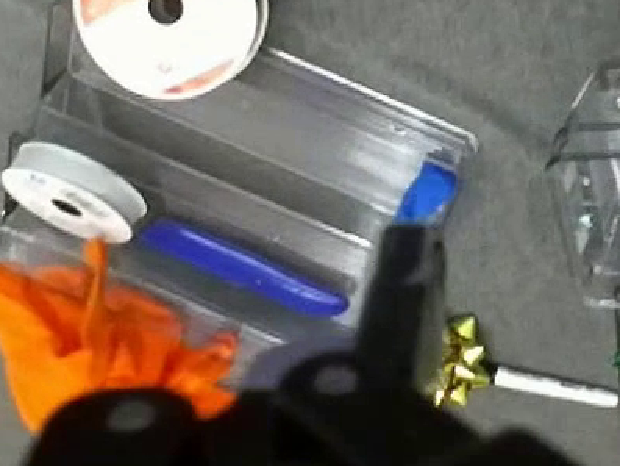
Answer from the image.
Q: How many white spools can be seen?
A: Two spools
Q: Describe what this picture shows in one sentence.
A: A dark gripper reaches over a clear plastic organizer on a grey surface, with white spools, a long blue item, crumpled orange material, a shiny gold bow and a white marker-like stick around it.
Q: what depth is the small white spool @ column 72, row 188 at
A: Roughly 0.724 m.
Q: What's the depth to the spot at column 466, row 86?
A: Roughly 0.661 m.
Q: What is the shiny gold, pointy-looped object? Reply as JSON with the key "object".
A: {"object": "gift bow"}
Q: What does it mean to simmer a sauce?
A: Cook it just below boiling
